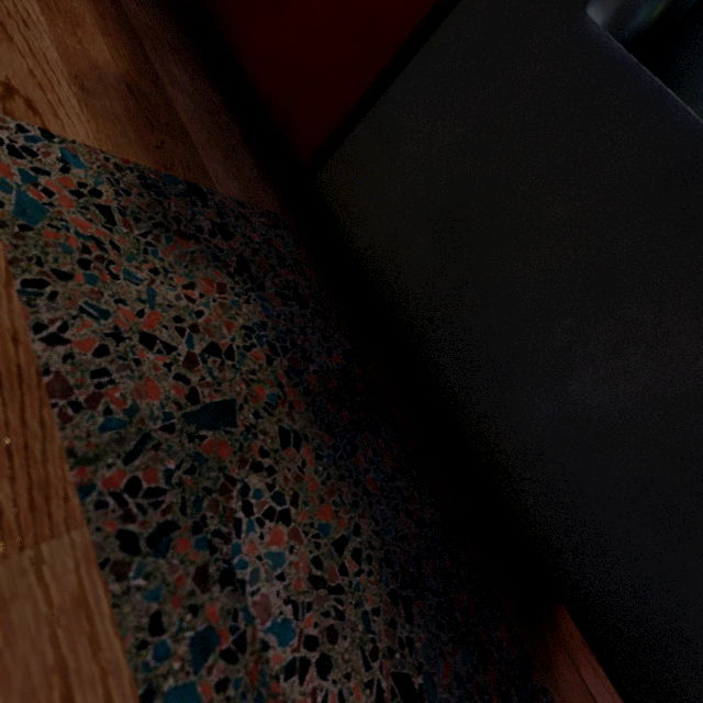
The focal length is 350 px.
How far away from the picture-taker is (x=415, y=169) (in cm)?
60

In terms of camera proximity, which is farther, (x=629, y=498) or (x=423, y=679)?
(x=629, y=498)

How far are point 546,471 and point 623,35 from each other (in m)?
0.70

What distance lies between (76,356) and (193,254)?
24cm

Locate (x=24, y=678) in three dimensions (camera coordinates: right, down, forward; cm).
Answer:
(-20, 20, 21)

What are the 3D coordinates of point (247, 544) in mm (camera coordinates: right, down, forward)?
(-103, 192, 350)

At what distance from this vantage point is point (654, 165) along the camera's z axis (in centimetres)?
43

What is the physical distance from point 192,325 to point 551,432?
0.52m

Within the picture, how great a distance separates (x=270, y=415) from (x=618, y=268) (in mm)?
492

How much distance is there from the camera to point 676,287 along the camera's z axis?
1.41ft

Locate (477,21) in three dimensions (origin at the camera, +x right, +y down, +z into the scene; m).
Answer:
(0.19, -0.50, 0.53)

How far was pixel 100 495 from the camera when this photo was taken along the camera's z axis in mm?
287

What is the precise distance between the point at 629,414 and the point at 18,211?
755mm

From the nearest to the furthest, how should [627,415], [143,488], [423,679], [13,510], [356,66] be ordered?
[13,510] < [143,488] < [423,679] < [627,415] < [356,66]

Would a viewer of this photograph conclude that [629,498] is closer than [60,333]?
No

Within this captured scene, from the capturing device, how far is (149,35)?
82cm

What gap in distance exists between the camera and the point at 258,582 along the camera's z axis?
338 millimetres

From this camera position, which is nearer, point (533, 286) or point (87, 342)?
point (87, 342)

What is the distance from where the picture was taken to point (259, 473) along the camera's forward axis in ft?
1.32

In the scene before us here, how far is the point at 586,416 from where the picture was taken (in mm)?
488

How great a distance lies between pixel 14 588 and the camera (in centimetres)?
23

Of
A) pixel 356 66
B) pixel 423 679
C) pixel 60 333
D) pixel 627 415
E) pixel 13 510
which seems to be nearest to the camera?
pixel 13 510

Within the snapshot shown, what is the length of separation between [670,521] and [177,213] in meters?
0.81
